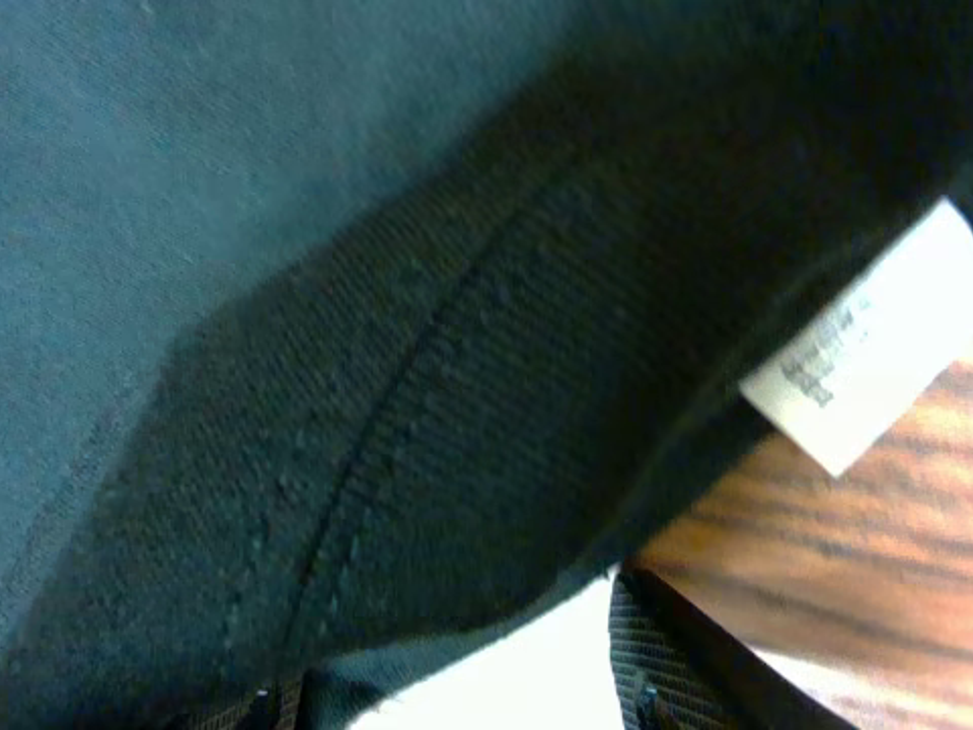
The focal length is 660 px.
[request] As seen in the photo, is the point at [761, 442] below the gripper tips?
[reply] no
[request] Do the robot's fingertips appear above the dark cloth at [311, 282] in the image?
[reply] no
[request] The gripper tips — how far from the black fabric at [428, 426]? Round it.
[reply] 3 cm
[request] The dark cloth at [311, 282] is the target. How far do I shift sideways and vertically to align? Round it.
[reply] 2 cm left; 4 cm up
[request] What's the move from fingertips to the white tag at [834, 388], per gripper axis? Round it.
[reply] 5 cm right; 4 cm up; 0 cm back
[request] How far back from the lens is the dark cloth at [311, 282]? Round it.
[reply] 9 cm
